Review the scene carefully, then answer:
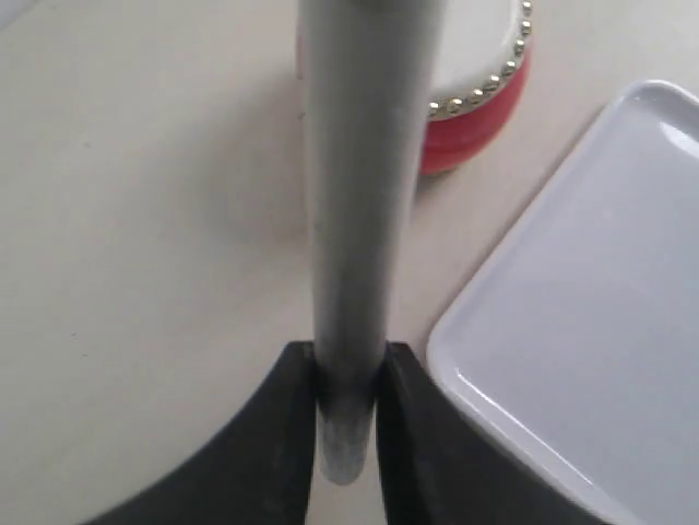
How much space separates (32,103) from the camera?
40.4 cm

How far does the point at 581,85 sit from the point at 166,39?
1.000 feet

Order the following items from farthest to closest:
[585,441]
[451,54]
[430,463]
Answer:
[585,441] → [451,54] → [430,463]

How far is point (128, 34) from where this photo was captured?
41.3 cm

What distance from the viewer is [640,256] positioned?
0.347 m

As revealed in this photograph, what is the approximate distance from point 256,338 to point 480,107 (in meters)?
0.197

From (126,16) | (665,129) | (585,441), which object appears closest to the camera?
(585,441)

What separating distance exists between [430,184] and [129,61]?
0.244 m

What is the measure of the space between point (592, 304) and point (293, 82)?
0.833ft

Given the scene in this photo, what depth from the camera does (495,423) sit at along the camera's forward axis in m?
0.322

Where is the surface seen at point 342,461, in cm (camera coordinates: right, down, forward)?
(-0.1, 5.6, 13.5)

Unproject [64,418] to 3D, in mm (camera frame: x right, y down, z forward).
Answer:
(-180, 115, 345)

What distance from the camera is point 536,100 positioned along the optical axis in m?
0.378

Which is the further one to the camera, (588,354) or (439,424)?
(588,354)

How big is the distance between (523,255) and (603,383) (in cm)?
8.9

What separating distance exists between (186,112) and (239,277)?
0.131 meters

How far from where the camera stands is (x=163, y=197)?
1.242 feet

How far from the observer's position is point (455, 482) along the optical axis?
6.8 cm

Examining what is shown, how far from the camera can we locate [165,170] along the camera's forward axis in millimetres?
384

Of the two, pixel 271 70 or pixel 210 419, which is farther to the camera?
pixel 271 70

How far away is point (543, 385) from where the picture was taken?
1.081 ft

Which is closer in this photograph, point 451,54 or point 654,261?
point 451,54

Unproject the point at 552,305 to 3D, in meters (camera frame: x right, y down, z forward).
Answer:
(0.129, 0.043, 0.342)
